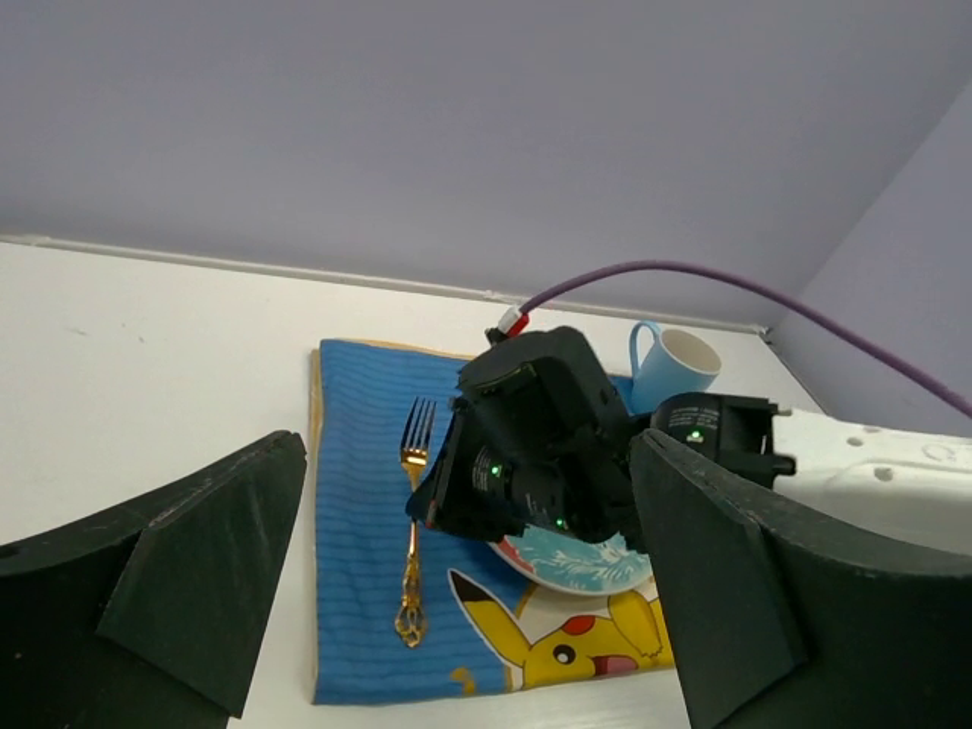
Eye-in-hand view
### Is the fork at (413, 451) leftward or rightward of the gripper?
Left

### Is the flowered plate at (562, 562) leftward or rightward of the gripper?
Right

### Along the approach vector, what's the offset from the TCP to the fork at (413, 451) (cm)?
Approximately 19.1 cm

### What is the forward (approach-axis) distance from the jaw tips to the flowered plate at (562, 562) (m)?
Approximately 0.117 m

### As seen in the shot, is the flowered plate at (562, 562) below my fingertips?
Yes

